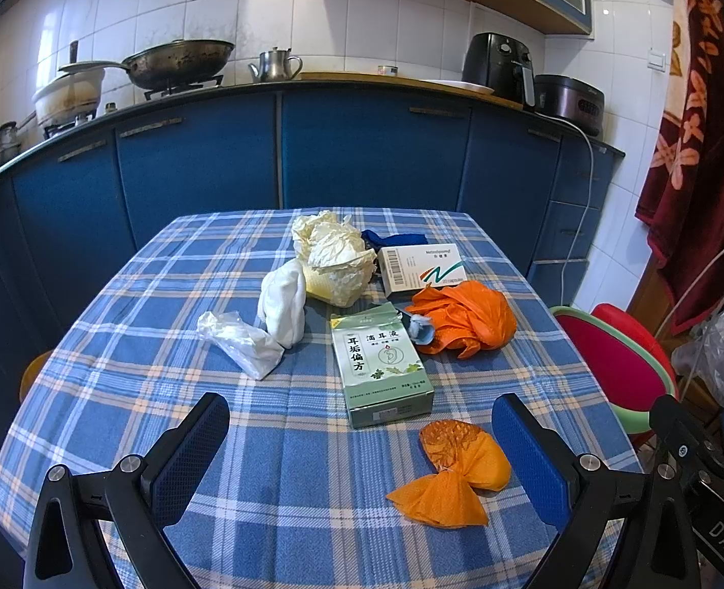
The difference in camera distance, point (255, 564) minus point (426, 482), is -43 millimetres.
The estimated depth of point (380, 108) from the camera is 618 millimetres.
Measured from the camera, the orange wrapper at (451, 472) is 154 millimetres away.
